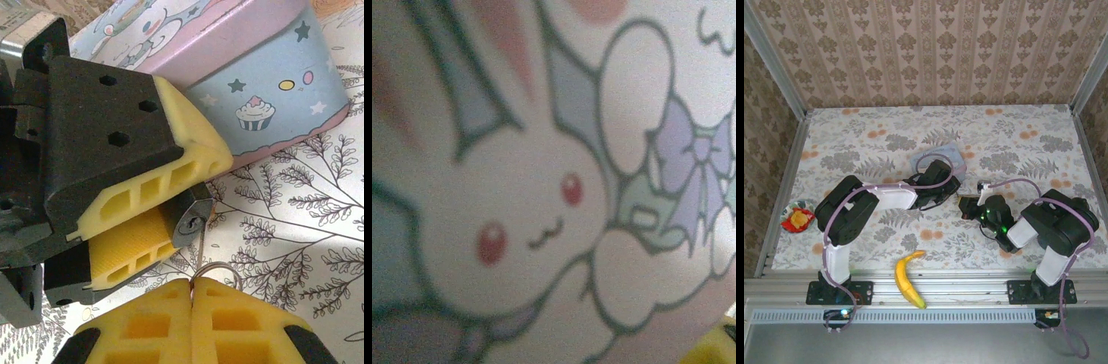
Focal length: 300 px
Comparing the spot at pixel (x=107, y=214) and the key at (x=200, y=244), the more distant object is the key at (x=200, y=244).
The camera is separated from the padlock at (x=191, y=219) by 11 centimetres.
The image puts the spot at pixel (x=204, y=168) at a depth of 10 centimetres.
